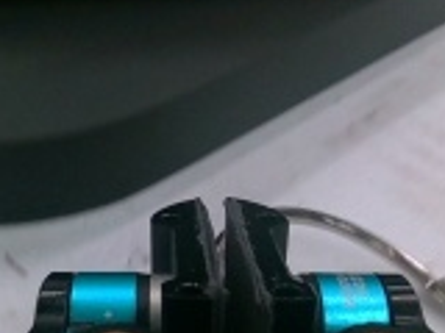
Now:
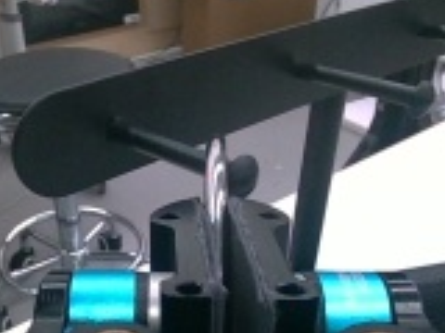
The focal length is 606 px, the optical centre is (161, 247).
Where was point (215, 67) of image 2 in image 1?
moved
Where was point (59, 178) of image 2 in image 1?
moved
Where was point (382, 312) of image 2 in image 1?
on the gripper
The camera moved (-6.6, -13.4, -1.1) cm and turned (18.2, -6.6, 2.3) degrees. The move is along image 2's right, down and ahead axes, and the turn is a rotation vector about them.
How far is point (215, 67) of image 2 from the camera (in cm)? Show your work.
Match in image 1: it moved, so can't triangulate
Depth ≈ 15.7 cm
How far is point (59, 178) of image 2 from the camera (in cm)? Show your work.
Match in image 1: it moved, so can't triangulate
Depth ≈ 14.0 cm
